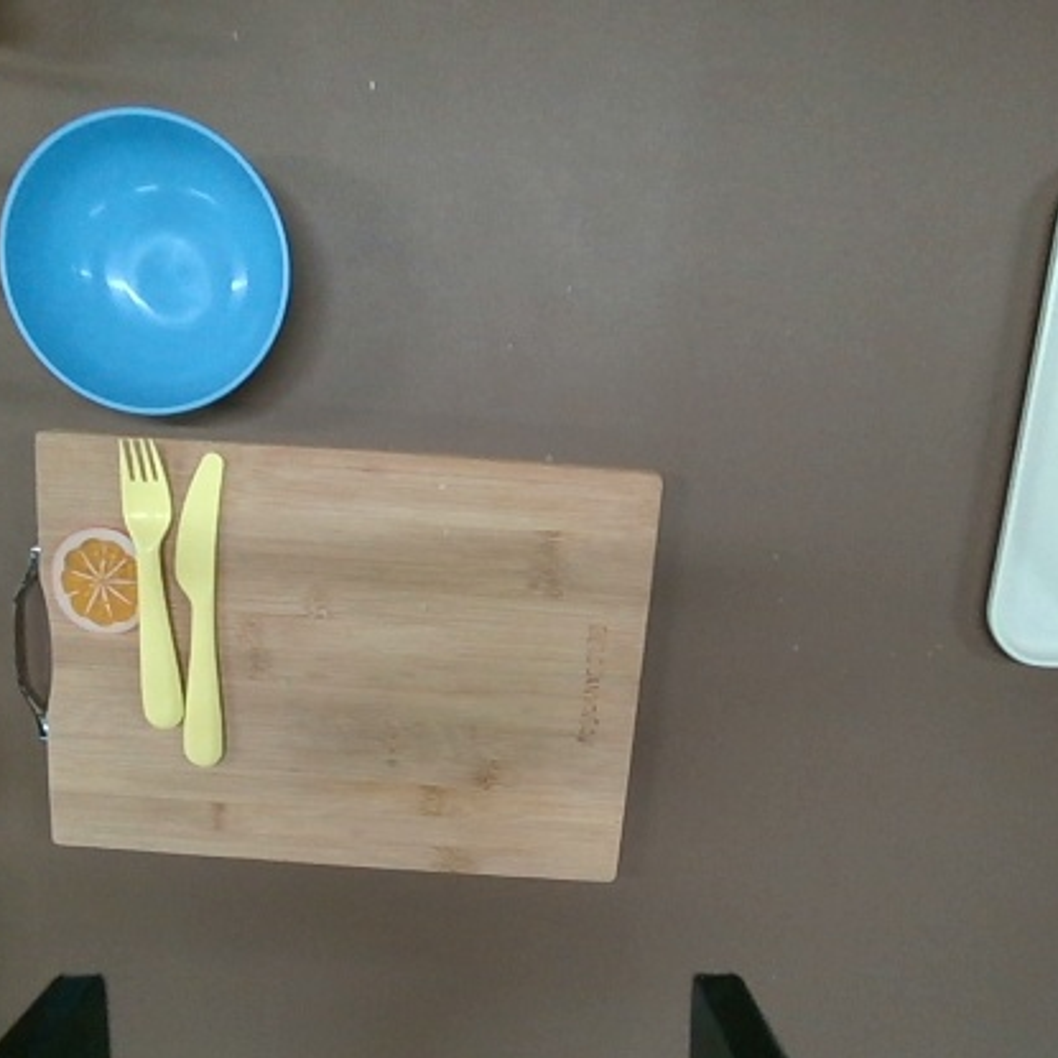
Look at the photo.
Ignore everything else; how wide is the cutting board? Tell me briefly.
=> Roughly 0.324 m.
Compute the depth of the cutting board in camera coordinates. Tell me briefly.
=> Maybe 0.541 m.
